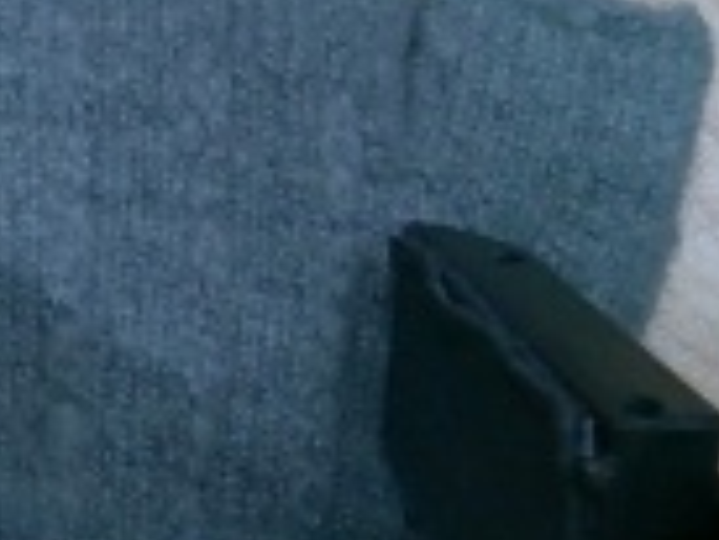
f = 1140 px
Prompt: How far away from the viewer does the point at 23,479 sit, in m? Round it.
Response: Roughly 0.09 m.

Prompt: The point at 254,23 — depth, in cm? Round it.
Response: The point at 254,23 sits about 10 cm away.

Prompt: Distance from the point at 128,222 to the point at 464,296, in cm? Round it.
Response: Around 3 cm.

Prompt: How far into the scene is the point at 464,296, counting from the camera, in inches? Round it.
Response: Somewhere near 4 in.

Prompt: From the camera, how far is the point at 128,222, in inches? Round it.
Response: Estimated at 4 in.

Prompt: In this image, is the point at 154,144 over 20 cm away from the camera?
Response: no

